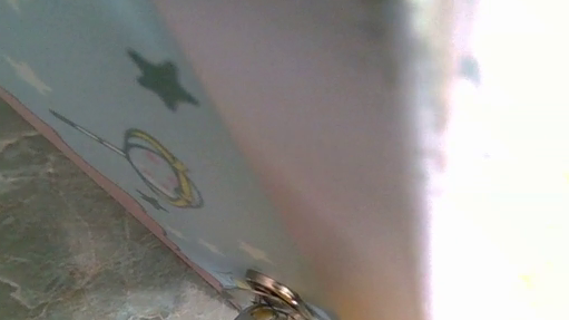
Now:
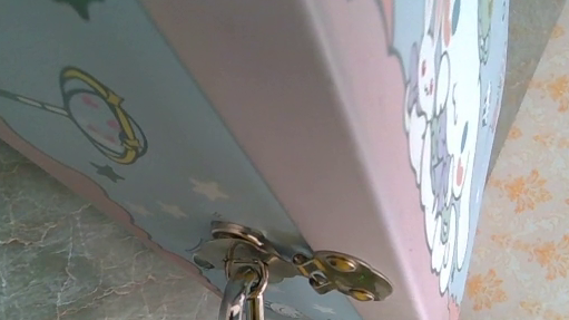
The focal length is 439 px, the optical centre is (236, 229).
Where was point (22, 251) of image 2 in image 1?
out of view
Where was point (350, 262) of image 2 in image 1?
moved
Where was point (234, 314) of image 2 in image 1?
moved
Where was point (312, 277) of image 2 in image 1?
on the gripper
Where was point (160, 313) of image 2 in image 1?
out of view
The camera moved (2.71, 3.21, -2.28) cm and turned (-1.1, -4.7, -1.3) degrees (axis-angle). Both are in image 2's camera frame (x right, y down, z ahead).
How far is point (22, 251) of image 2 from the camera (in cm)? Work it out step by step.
Same point in image 1: out of view, so can't triangulate
Depth ≈ 13.2 cm
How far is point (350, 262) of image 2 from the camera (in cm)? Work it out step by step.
Same point in image 1: it moved, so can't triangulate
Depth ≈ 8.0 cm
